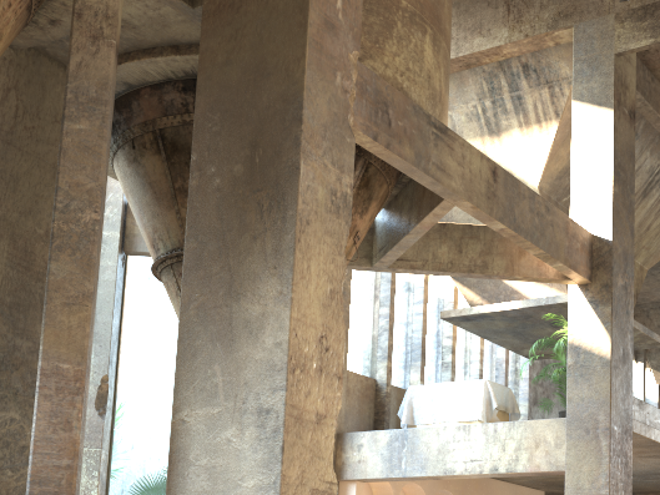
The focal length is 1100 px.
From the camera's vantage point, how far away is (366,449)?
15864mm

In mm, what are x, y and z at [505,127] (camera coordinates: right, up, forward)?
(2629, 1767, 16702)

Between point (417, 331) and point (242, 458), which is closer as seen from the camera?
point (242, 458)

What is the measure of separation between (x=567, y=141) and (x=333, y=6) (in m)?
8.63

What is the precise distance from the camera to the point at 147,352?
186ft

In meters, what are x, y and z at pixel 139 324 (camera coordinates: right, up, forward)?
(-9.37, -3.87, 55.36)

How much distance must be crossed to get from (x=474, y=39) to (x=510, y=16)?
0.61 m

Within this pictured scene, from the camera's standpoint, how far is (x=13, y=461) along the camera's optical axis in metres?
9.95

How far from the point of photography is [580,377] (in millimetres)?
13653

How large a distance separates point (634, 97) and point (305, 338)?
9004 millimetres

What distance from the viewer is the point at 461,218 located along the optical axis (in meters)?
17.6

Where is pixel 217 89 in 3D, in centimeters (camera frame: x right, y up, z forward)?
(-83, 117, 877)

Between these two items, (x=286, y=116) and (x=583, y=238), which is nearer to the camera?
(x=286, y=116)

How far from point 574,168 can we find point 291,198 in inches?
298

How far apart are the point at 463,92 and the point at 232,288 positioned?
9581mm

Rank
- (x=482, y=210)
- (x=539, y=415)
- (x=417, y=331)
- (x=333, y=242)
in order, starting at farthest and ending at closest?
(x=539, y=415), (x=417, y=331), (x=482, y=210), (x=333, y=242)

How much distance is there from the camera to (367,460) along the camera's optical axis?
15.8 m

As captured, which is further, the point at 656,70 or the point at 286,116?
the point at 656,70

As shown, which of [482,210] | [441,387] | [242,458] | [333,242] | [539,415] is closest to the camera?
[242,458]

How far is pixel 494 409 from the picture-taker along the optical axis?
15805 mm

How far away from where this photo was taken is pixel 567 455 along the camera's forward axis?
13441 mm

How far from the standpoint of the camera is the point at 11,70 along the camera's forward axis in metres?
10.7

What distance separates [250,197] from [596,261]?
23.1ft
